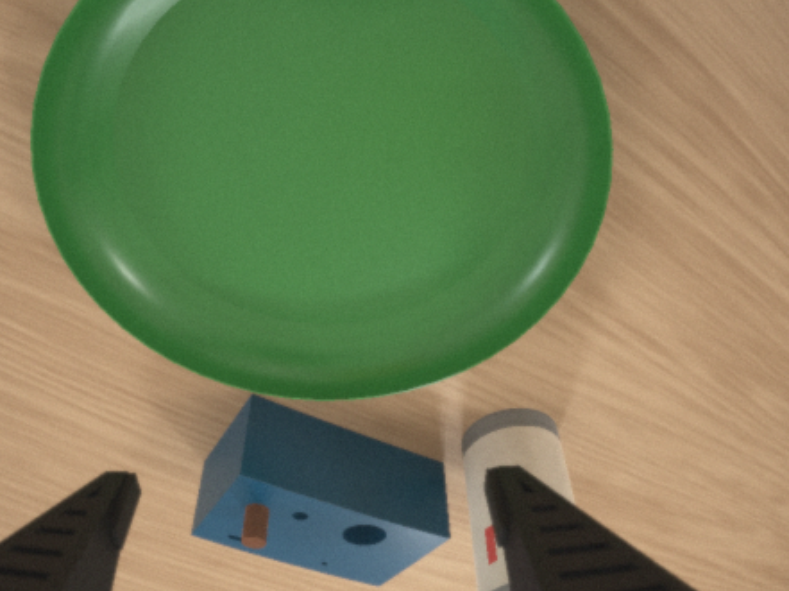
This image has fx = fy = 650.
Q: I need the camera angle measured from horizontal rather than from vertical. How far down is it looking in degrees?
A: approx. 50°
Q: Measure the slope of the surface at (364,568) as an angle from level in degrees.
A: approx. 0°
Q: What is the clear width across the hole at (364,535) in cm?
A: approx. 2.8cm
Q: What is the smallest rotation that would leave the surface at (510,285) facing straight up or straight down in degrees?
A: approx. 38°
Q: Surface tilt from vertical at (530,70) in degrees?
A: approx. 64°
